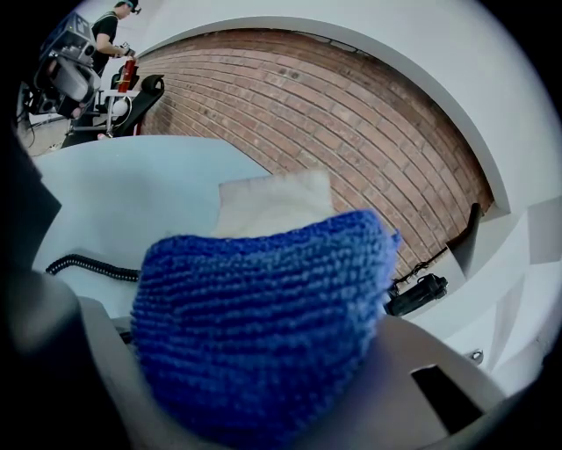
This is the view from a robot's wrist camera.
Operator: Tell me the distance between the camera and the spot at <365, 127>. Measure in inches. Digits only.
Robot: 15.1
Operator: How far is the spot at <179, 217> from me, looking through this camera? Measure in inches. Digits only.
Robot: 8.2
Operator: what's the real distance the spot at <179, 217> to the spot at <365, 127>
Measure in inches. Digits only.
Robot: 25.0
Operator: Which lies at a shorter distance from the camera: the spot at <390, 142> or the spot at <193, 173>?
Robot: spot at <193, 173>
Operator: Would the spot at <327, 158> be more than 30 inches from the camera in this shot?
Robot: no
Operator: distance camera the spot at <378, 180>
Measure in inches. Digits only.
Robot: 17.1
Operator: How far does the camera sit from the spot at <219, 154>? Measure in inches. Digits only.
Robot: 18.7
